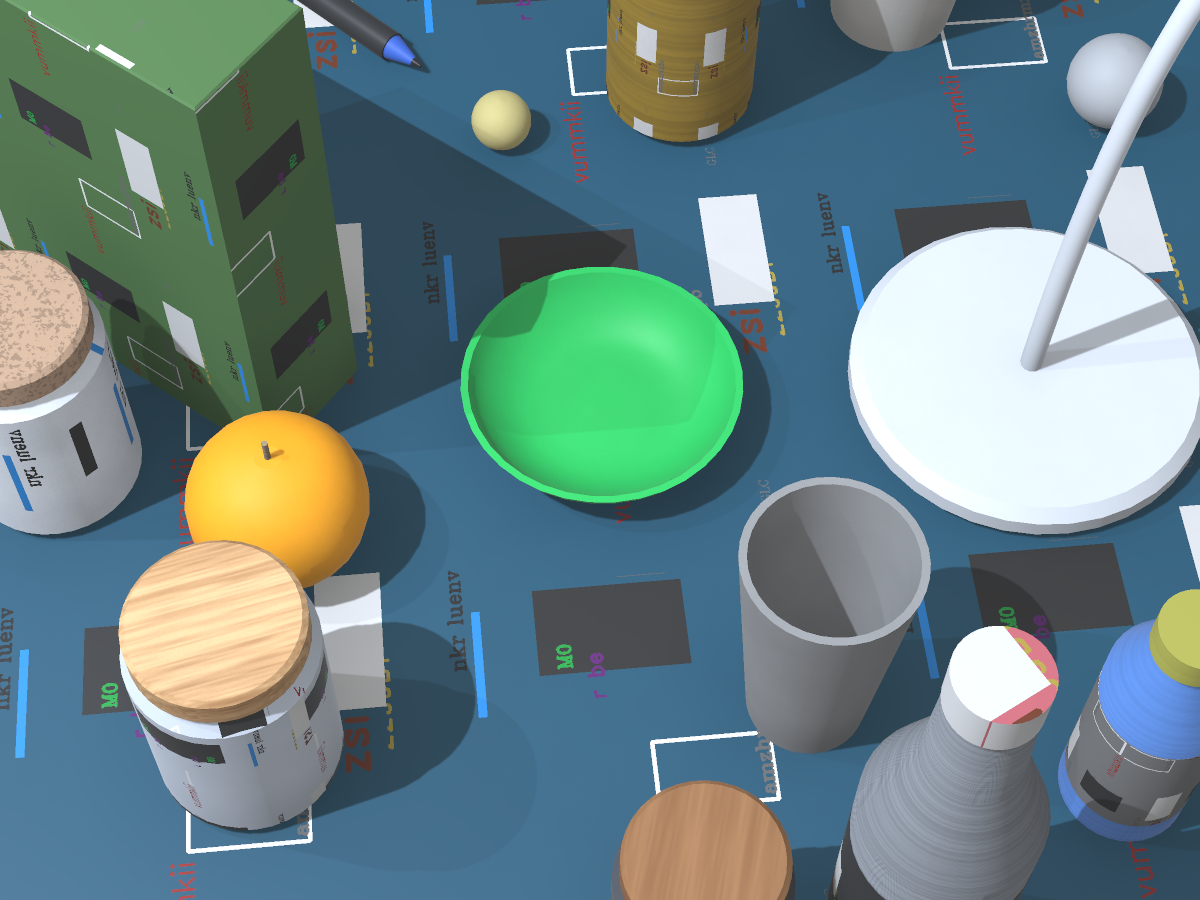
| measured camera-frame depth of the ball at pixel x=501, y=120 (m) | 0.970 |
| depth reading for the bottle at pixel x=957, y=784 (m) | 0.630 |
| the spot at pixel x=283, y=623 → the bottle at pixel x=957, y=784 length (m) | 0.242 |
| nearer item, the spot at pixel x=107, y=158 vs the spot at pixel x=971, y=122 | spot at pixel x=107, y=158 |
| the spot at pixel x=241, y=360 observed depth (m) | 0.845 |
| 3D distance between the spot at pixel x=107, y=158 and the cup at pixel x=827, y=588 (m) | 0.308 |
